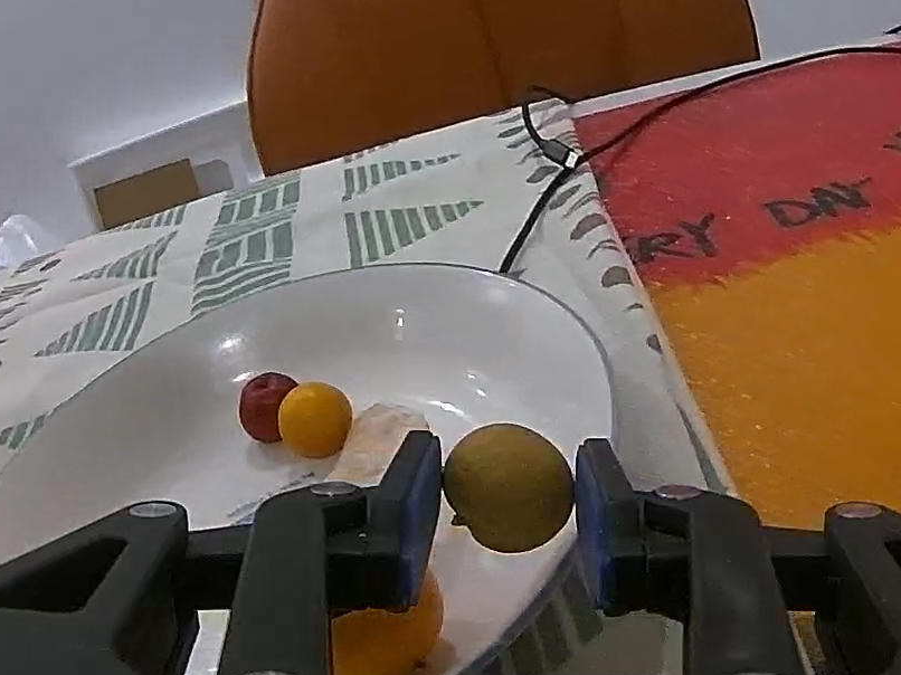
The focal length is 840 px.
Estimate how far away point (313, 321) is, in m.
0.300
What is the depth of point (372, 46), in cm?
74.8
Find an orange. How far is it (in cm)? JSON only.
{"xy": [312, 416], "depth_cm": 26.0}
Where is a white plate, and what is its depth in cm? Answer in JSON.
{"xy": [462, 345], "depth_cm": 27.0}
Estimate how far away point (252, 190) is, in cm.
54.0
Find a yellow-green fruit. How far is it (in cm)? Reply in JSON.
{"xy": [504, 476], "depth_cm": 12.6}
